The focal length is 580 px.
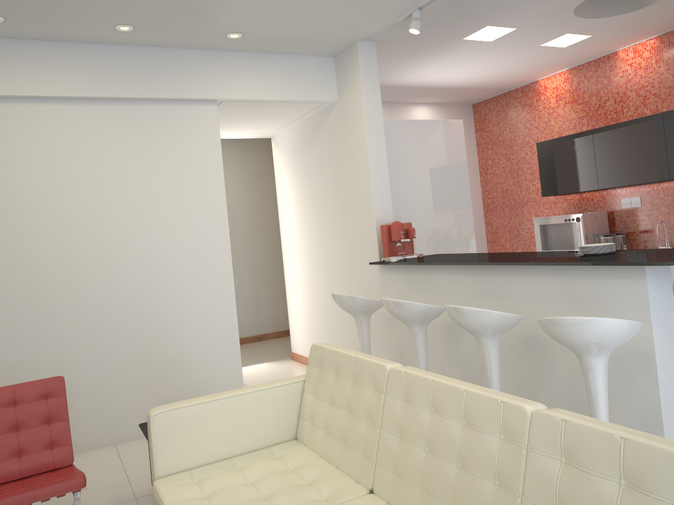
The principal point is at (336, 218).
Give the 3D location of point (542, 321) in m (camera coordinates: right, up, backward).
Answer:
(0.97, -0.49, -2.75)

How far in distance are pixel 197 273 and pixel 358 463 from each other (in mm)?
2891

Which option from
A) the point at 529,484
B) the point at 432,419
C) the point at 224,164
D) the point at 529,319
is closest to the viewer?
the point at 529,484

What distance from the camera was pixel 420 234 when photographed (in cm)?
558

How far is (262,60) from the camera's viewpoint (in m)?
5.29

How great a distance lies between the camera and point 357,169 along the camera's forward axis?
5384 millimetres

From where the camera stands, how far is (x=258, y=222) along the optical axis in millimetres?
8872

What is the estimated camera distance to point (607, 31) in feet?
18.6

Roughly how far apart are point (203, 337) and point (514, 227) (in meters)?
4.74

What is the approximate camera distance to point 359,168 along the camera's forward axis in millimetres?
5339

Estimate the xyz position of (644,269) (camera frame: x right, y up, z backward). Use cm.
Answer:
(152, -26, -288)

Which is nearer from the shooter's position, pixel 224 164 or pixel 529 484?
pixel 529 484

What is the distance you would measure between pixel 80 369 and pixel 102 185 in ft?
4.77

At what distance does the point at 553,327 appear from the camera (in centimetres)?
269

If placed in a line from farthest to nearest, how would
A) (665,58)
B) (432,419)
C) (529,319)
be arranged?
(665,58) > (529,319) > (432,419)

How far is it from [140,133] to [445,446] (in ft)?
12.5

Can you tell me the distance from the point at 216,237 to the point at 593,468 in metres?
4.01

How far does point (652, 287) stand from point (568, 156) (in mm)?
4033

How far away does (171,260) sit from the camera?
489cm

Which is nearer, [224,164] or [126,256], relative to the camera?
[126,256]

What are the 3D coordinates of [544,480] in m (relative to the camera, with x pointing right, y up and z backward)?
(0.57, -0.72, -1.60)

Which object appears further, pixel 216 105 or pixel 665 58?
pixel 665 58

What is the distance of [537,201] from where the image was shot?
7.56 metres
